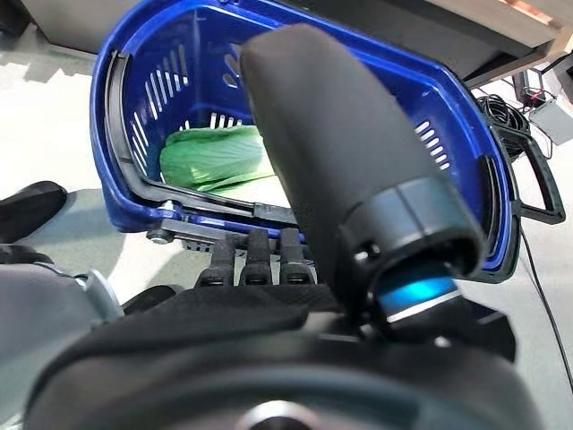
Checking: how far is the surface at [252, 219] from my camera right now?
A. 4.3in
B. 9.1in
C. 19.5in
B
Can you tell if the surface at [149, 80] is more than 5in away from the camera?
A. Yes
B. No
A
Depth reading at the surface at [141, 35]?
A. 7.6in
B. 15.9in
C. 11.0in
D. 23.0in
C
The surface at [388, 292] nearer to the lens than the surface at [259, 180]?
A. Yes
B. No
A
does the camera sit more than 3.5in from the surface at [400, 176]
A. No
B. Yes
A
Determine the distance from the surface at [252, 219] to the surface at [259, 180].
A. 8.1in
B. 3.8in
A
